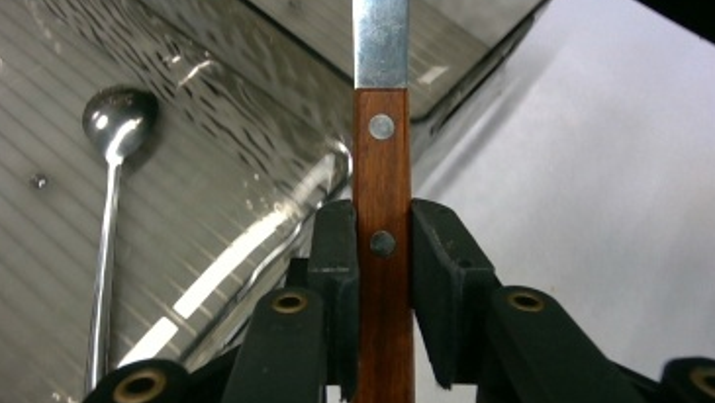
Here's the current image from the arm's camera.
Input: Point column 79, row 202 — depth, in centimeters? No need to be exact. Return JSON.
Output: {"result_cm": 21}
Input: the depth at the spoon at pixel column 112, row 180, in centimeters? No need to be exact. Return JSON.
Output: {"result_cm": 21}
Input: Distance of the steel blade at pixel column 381, row 30 from the lens, in centimeters? No need to be exact. Return JSON.
Output: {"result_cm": 9}
Input: Tell me if point column 496, row 147 is farther away than point column 443, row 268. Return JSON.
Output: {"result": true}
Input: Depth-wise, point column 592, row 92 or point column 57, row 368: which comes first? Return JSON.
Output: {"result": "point column 57, row 368"}
Input: What distance is point column 208, row 402 from the camera at, in centimeters? No need to be exact. Return JSON.
Output: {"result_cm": 6}
